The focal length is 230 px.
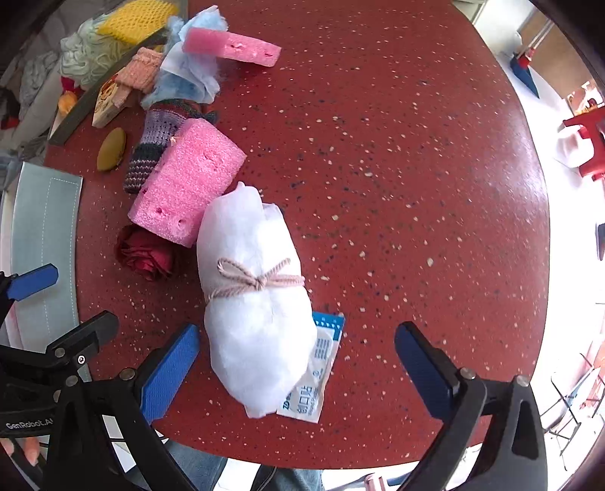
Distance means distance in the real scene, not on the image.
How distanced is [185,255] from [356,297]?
0.129m

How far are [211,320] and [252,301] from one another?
22 mm

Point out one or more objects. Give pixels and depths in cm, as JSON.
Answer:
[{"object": "pink sponge block", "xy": [185, 185], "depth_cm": 11.0}, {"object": "label packet", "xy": [314, 382], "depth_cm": 15.2}]

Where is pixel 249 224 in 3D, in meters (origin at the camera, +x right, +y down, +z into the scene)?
(-0.022, -0.016, 0.108)

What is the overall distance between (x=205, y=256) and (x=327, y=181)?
3.64 inches

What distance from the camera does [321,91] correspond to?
0.147 metres

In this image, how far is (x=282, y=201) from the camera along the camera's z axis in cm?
15.4

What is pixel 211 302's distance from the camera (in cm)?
10.1

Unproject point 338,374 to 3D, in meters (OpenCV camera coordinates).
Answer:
(0.030, 0.085, 0.152)

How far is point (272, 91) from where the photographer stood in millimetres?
152

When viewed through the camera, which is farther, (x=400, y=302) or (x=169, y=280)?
(x=169, y=280)

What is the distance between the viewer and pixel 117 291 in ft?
0.587

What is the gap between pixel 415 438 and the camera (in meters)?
0.143

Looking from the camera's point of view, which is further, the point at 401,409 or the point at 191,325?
the point at 401,409

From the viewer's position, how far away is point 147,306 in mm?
173

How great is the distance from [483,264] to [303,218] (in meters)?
0.142

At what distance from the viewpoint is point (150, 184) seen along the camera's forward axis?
10.1cm
